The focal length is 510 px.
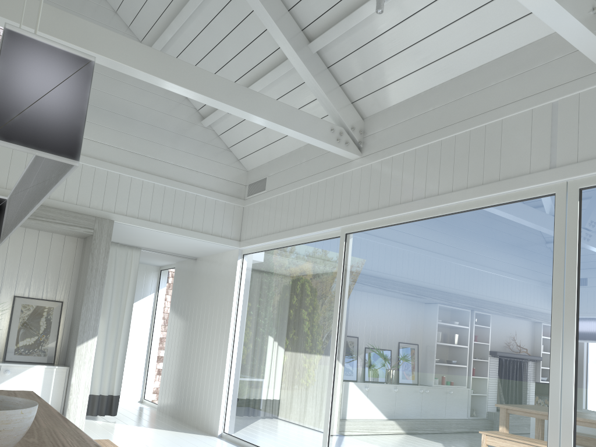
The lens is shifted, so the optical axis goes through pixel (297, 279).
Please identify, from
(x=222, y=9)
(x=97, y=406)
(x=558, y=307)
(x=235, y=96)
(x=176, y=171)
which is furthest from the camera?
(x=97, y=406)

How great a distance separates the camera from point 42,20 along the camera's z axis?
336cm

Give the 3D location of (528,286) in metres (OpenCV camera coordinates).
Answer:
(1.52, 0.05, 3.38)

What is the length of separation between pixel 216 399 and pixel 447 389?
12.0 feet

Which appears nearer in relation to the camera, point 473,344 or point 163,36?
point 473,344

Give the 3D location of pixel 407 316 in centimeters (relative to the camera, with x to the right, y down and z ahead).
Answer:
(90, 30, 420)

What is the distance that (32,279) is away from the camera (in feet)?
18.5

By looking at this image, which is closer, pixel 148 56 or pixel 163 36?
pixel 148 56

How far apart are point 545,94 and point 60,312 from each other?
17.0 feet

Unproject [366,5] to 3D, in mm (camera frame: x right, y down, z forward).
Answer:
(540, -2149, 4020)

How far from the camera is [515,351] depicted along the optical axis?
11.1ft

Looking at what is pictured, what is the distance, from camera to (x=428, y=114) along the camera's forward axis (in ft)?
14.1

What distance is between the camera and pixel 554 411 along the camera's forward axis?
3.10m

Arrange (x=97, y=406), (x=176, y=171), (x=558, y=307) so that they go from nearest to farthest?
(x=558, y=307) → (x=176, y=171) → (x=97, y=406)

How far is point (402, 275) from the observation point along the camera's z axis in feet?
14.2

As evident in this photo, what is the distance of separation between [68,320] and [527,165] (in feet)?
16.2

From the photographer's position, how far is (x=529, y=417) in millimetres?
3233

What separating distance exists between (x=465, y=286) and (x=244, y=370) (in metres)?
3.31

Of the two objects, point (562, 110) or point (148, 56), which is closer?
point (562, 110)

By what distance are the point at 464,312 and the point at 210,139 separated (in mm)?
4199

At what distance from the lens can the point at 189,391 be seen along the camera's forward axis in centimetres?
732

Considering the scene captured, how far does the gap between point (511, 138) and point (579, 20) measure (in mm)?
951

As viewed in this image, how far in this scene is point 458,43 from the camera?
3.90 meters
